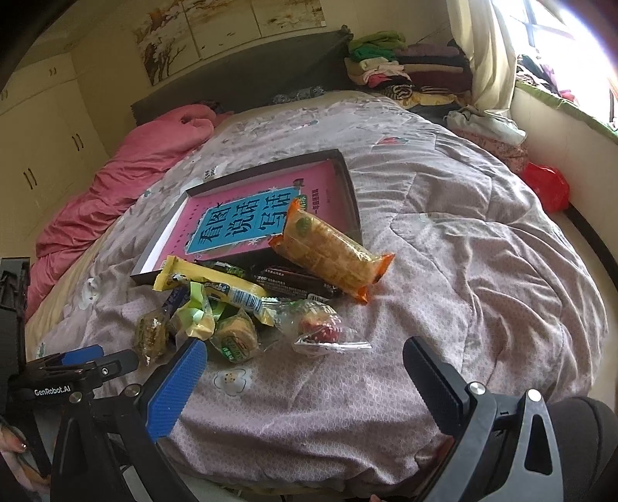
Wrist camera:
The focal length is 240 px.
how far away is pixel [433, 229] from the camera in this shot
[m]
0.247 metres
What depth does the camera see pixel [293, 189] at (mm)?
349 millimetres
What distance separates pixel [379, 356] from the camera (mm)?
161 millimetres
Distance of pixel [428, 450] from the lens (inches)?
4.5 inches
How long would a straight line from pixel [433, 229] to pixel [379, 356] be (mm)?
170 millimetres
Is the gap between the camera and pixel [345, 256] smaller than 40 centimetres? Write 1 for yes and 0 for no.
1
